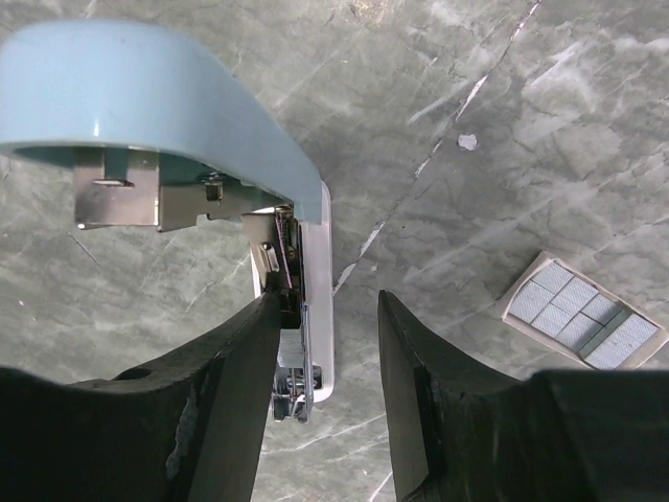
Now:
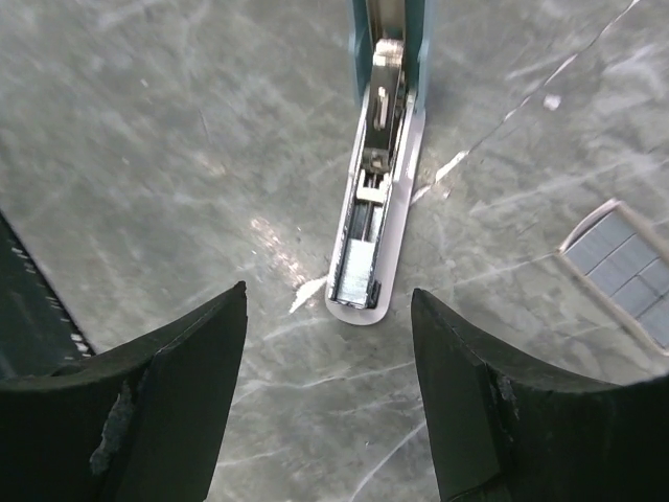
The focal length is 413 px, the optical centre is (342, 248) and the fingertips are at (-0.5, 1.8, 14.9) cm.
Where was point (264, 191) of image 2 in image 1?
[185, 303]
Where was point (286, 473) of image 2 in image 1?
out of view
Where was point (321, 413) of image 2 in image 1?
[320, 463]
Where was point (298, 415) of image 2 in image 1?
[301, 468]
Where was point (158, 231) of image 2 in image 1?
[98, 360]
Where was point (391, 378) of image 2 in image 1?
[371, 427]
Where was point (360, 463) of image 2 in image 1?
[365, 487]
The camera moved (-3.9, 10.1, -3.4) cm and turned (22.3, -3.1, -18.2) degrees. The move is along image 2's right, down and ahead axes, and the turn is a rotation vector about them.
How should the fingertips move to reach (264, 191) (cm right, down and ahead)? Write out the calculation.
Same point in image 1: (185, 303)
Lens distortion: small
Corrected for the turn = (185, 303) rotated by (-22.3, 3.1, 18.2) degrees = (157, 422)
Disparity in y = 422 - 191 = 231 px
Pixels from centre = 422 - 248 = 174 px
Depth = (focal length * move down - pixels from centre * move ahead) / disparity = (413 * 10.1 - 174 * (-3.4)) / 231 = (4171.3 - (-591.6)) / 231 = 4762.9 / 231 = 20.6 cm
Right of the camera = (x - centre x) * depth / focal length = (264 - 342) * 20.6 / 413 = -3.9 cm
Down from the camera = (y - centre y) * depth / focal length = (191 - 248) * 20.6 / 413 = -2.8 cm
Offset = (right, down, depth) - fingertips = (-3.9, -2.8, 20.6) - (-0.5, 1.8, 14.9) = (-3.4, -4.6, 5.7) cm
Between the fingers? no
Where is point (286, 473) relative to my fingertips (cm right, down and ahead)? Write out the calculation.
Same point in image 1: out of view, so can't triangulate
Estimated depth ≈ 19.8 cm
Right of the camera = (x - centre x) * depth / focal length = (286 - 342) * 19.8 / 413 = -2.7 cm
Down from the camera = (y - centre y) * depth / focal length = (473 - 248) * 19.8 / 413 = 10.8 cm
Offset = (right, down, depth) - fingertips = (-2.7, 10.8, 19.8) - (-0.5, 1.8, 14.9) = (-2.2, 9.0, 4.9) cm
Between the fingers? no
